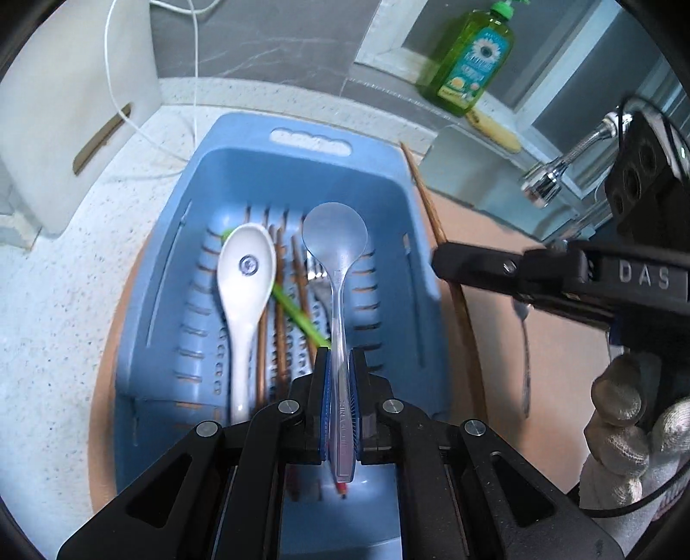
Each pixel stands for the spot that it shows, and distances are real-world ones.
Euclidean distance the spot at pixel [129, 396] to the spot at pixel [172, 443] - 0.07 meters
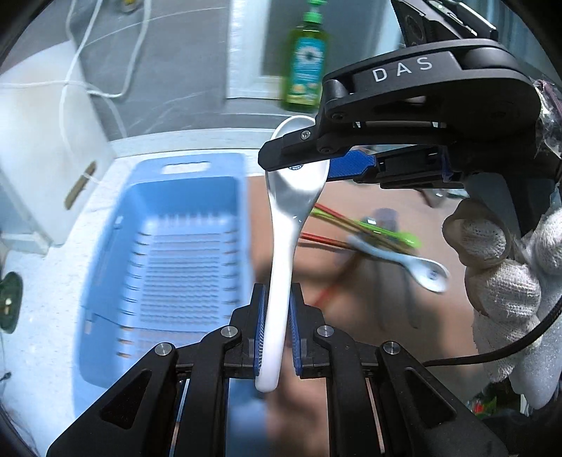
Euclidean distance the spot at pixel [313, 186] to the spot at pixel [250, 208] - 0.21 meters
